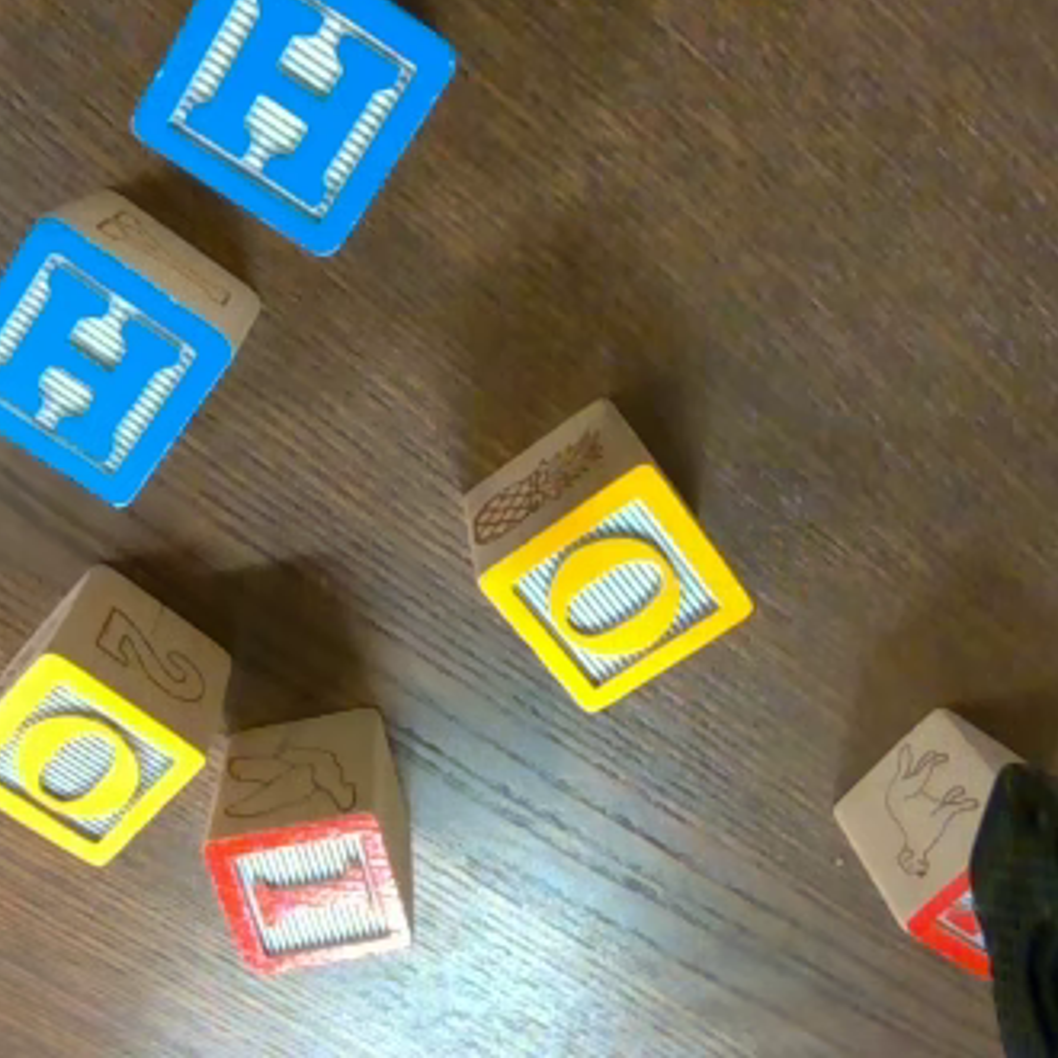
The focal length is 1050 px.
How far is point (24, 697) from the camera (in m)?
0.157
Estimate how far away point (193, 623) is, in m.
0.187
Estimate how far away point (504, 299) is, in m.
0.165
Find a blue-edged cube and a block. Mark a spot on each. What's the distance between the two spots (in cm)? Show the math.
Blue-edged cube: at (117, 319), depth ~ 13.6 cm
Block: at (286, 100), depth ~ 12.6 cm
Gap in the image plane ~ 3.4 cm
Depth gap = 13.6 - 12.6 = 1.0 cm
Total distance = sqrt(gap in the image plane**2 + depth gap**2) = sqrt(3.4**2 + 1.0**2) = 3.5 cm
